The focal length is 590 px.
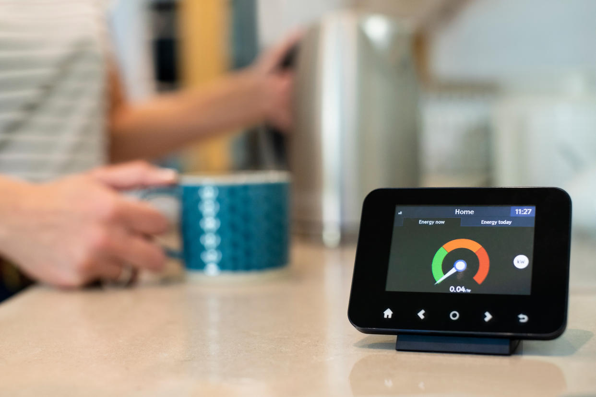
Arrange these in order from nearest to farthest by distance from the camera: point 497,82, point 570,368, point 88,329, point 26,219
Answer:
1. point 570,368
2. point 88,329
3. point 26,219
4. point 497,82

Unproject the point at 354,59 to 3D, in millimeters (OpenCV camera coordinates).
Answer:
(76, -187, 793)

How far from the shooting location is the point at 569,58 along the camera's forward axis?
95 cm

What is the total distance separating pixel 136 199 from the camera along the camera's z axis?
0.64m

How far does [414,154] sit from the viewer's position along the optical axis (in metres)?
0.84

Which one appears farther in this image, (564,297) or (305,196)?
(305,196)

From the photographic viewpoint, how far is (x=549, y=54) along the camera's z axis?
3.30 ft

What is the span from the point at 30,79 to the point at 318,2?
25.0 inches

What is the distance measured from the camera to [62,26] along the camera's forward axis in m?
0.81

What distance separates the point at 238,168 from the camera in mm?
2553

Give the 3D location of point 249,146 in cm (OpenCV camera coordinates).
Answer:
(-12, -13, 142)

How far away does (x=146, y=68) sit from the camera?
3.06m

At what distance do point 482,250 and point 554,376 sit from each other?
0.08 meters

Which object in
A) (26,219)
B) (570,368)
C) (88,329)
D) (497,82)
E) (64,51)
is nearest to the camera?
(570,368)

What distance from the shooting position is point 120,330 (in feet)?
1.36

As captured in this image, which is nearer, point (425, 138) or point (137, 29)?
point (425, 138)

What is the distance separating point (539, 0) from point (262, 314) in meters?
0.82

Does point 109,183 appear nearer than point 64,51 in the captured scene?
Yes

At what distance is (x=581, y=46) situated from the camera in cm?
91

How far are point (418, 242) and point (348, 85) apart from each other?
462mm

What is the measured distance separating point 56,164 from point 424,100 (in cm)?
80

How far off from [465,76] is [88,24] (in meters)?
0.79

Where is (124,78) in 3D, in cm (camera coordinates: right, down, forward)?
(-84, -58, 287)
